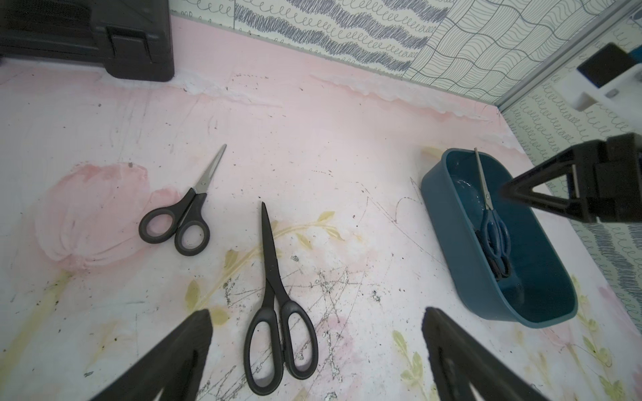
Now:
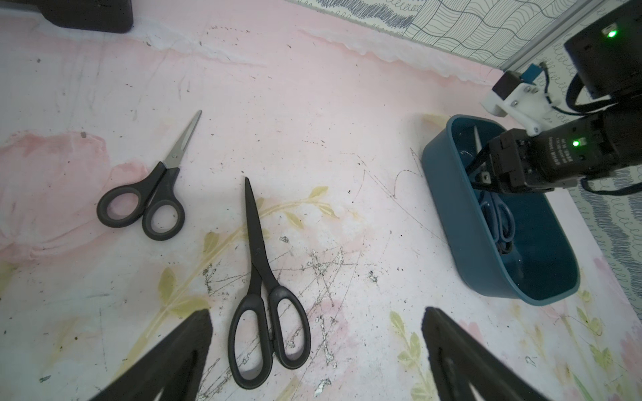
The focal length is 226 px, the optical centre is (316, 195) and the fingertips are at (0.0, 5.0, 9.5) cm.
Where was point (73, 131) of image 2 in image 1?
[122, 162]
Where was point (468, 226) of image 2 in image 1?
[465, 250]
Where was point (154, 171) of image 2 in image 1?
[186, 196]
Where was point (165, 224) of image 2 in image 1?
[193, 242]
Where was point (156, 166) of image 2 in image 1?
[188, 192]
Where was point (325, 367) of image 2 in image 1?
[331, 381]
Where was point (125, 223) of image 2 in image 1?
[160, 239]
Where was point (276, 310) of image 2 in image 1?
[287, 323]
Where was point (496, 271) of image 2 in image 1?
[493, 293]
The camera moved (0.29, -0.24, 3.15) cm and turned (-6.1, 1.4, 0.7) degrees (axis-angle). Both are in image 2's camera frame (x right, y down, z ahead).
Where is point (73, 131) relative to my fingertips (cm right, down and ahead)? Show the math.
In image 1: (122, 162)
Lens distortion: small
With the camera's turn undone = (122, 162) rotated by (6.1, -1.4, -0.7) degrees = (107, 138)
Shift in x = 107 - 73 = 34 px
Pixels from centre = 107 - 316 = -209 px
Depth = (focal length * move right - pixels from centre * move ahead) / shift = (226 * 0.29 - (-209) * 3.15) / 34 = (65.54 - (-658.35)) / 34 = 723.89 / 34 = 21.3 cm
Right of the camera ~ -23.1 cm
Down from the camera ~ -5.6 cm
From the fingertips = (right, down, depth) - fingertips = (-23.1, -5.6, 21.3) - (0.0, 5.0, 9.5) = (-23.1, -10.6, 11.8) cm
Between the fingers? no
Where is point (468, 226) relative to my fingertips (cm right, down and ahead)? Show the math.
In image 1: (465, 250)
Lens distortion: small
With the camera's turn undone = (465, 250) rotated by (6.1, -1.4, -0.7) degrees = (455, 223)
Shift in x = 455 - 468 = -13 px
Pixels from centre = 455 - 316 = 139 px
Depth = (focal length * move right - pixels from centre * move ahead) / shift = (226 * 0.29 - 139 * 3.15) / (-13) = (65.54 - 437.85) / (-13) = -372.31 / (-13) = 28.6 cm
Right of the camera ~ 19.3 cm
Down from the camera ~ 3.7 cm
From the fingertips = (right, down, depth) - fingertips = (19.3, 3.7, 28.6) - (0.0, 5.0, 9.5) = (19.3, -1.3, 19.1) cm
Between the fingers? no
